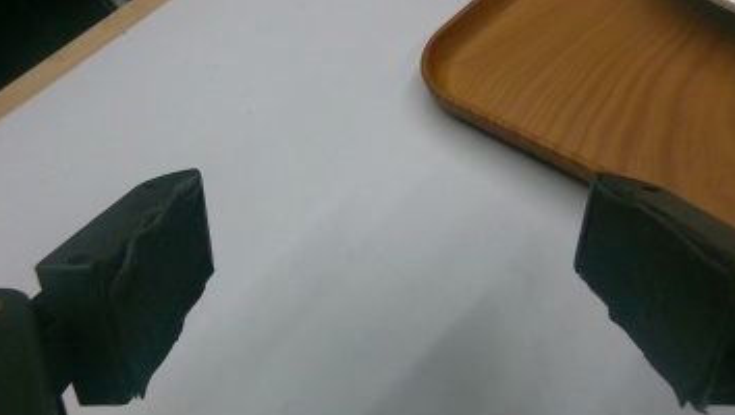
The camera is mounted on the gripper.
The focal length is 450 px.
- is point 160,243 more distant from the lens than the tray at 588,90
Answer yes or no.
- no
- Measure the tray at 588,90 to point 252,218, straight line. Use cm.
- 14.1 cm
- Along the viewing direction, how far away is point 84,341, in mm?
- 66 mm
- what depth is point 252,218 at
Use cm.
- 18.4 cm
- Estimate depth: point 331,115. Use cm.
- 21.0 cm
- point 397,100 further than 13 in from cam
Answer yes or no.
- no
